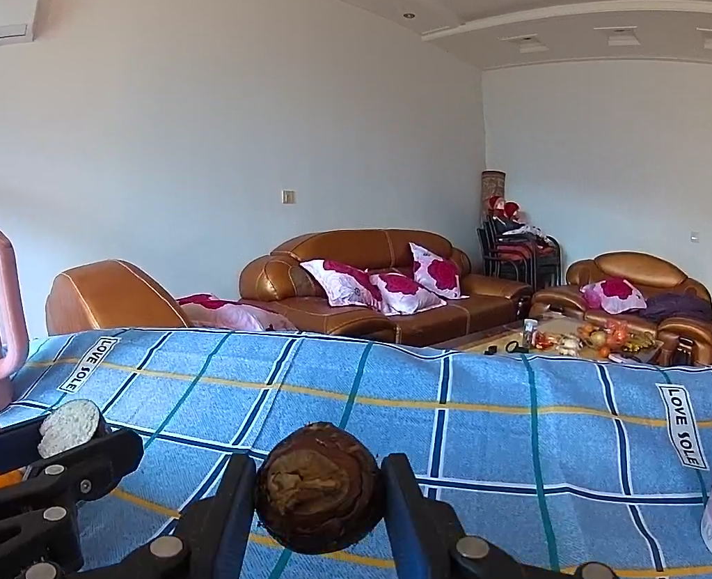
Pixel (x=156, y=266) — depth, in metres? Round it. Tell me briefly. -> That's 2.3m.
How far off is pixel (x=626, y=125) from whoever took this picture, in metres? Round it. Tell me briefly. -> Approximately 3.3m.
quick check: pixel (x=206, y=550) or pixel (x=278, y=477) closer to cam? Tell me briefly. -> Pixel (x=206, y=550) is closer to the camera.
What's the z-distance of pixel (x=536, y=220) from the camera, in metres? Round it. Tell me briefly. -> Estimated at 4.1m.
How much is the distance from pixel (x=206, y=550) to pixel (x=536, y=220), in metres? Round it. Tell me briefly. -> It comes to 4.5m.
Is pixel (x=214, y=224) less than 6m out from the lens? Return a boolean. -> True
How much distance separates the camera from pixel (x=191, y=131), in metres? Round it. Tell me briefly. -> Approximately 2.3m.
